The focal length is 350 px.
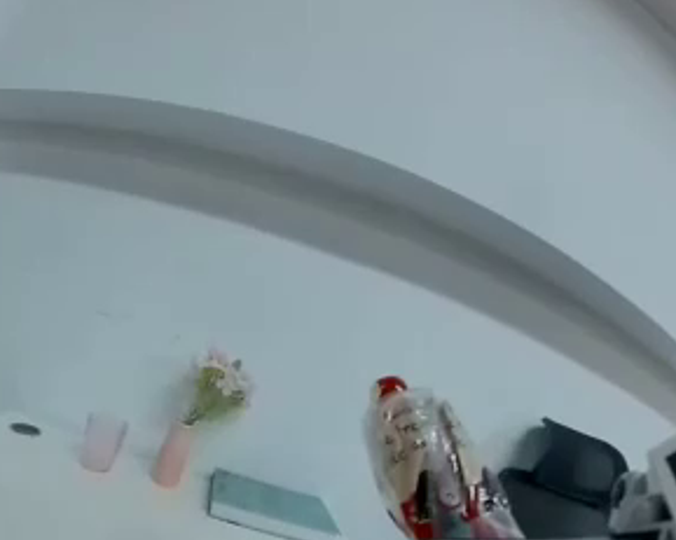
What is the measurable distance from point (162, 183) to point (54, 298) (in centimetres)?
36.0

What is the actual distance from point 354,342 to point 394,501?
57.1cm

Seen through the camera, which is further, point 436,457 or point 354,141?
point 354,141

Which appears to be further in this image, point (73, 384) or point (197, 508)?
point (73, 384)

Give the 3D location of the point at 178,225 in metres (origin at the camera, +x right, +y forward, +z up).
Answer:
(-0.332, 0.724, 0.109)

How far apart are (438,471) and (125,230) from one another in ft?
2.477

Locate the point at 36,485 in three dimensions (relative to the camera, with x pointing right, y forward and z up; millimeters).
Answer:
(-408, 304, -289)

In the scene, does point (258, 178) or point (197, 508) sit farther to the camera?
point (258, 178)

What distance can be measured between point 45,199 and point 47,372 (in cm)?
42.3

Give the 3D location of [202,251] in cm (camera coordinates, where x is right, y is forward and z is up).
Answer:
(-28.0, 72.3, 4.9)

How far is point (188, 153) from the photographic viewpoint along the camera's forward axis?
30.28 inches

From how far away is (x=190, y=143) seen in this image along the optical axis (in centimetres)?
76.3

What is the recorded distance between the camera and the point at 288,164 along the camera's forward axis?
0.783 meters

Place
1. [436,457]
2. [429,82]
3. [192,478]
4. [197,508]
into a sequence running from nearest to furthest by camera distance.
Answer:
[436,457], [197,508], [192,478], [429,82]

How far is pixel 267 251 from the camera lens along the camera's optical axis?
0.758 metres

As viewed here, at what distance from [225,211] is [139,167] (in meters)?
0.234

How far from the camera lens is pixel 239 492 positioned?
0.540 meters

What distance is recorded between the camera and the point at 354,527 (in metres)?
0.668

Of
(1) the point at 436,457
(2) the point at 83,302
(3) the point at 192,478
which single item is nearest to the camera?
(1) the point at 436,457

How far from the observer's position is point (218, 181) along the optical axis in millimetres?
770

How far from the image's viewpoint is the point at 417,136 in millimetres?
733

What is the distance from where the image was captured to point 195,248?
2.364 ft

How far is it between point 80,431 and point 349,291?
2.192 feet
